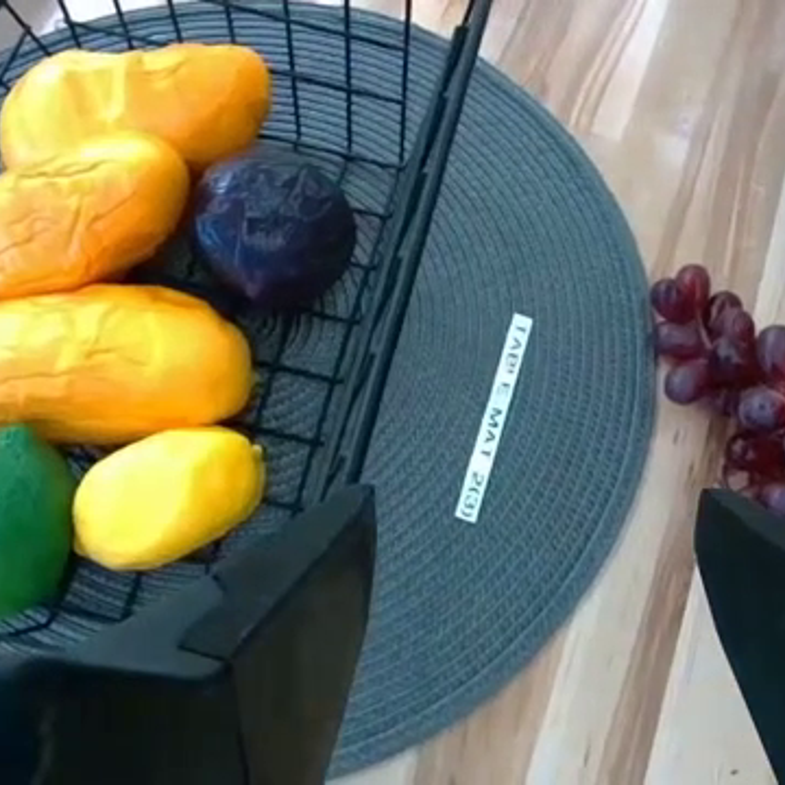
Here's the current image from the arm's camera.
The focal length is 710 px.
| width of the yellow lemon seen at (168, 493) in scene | 4 centimeters |
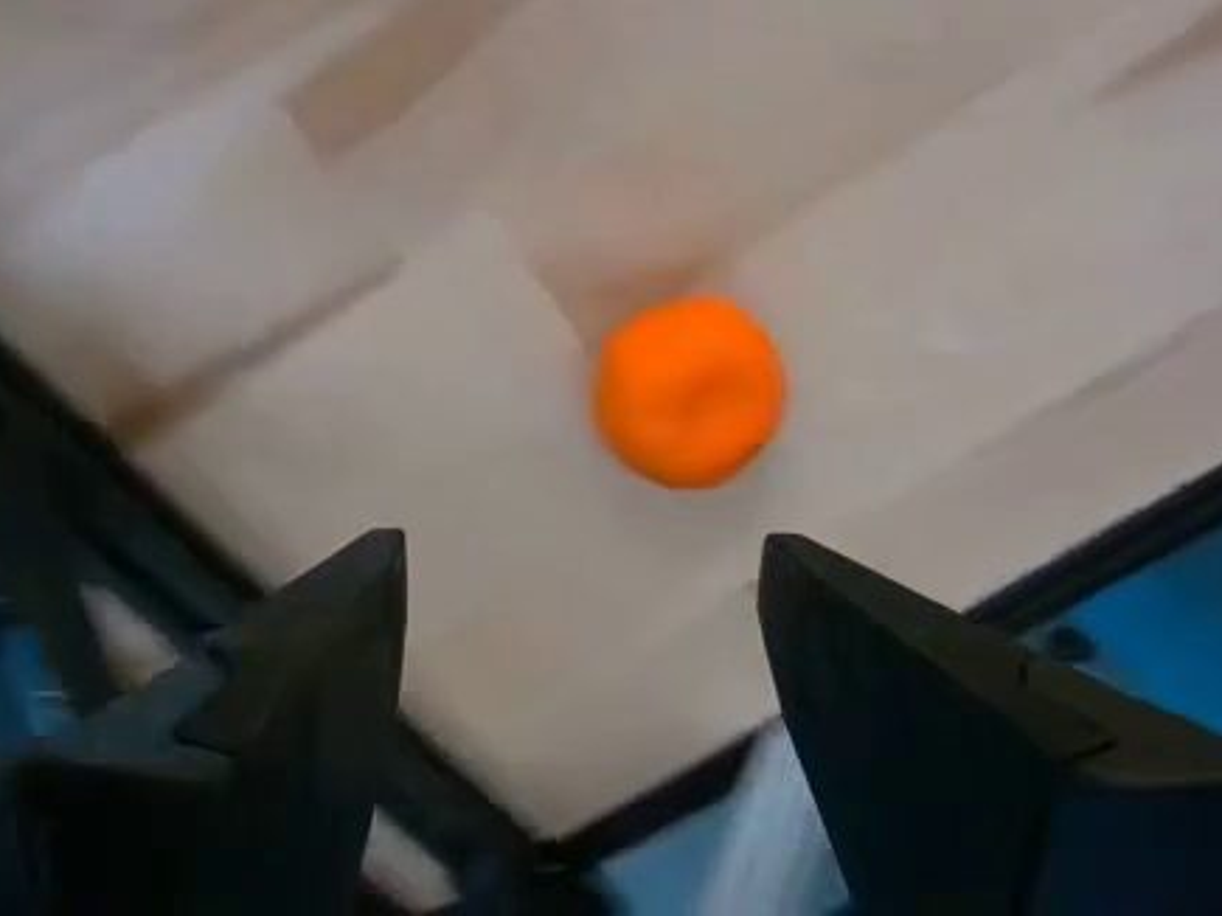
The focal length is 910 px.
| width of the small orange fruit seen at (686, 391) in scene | 4 centimeters |
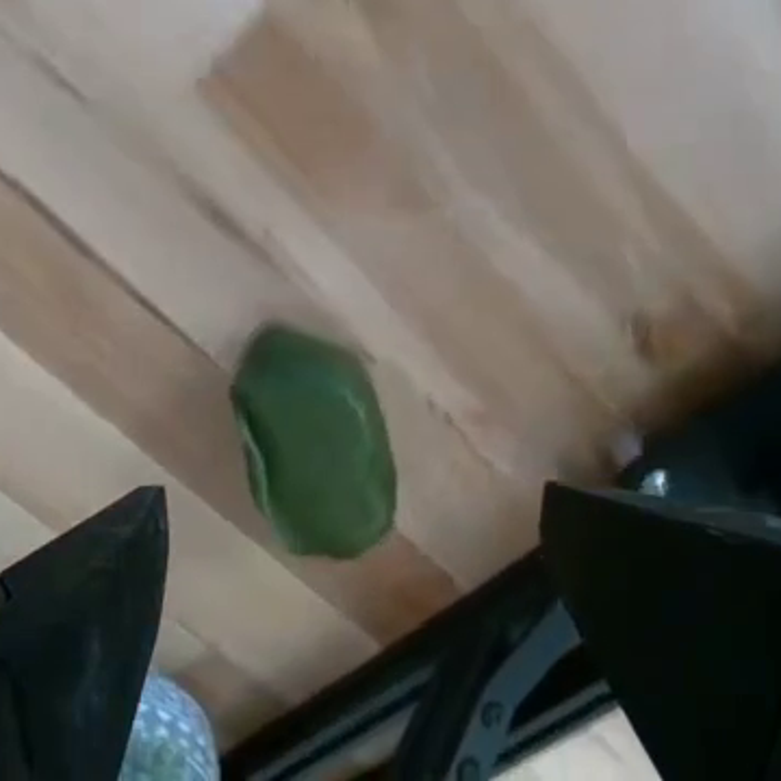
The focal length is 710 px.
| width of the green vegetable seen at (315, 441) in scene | 4 centimeters |
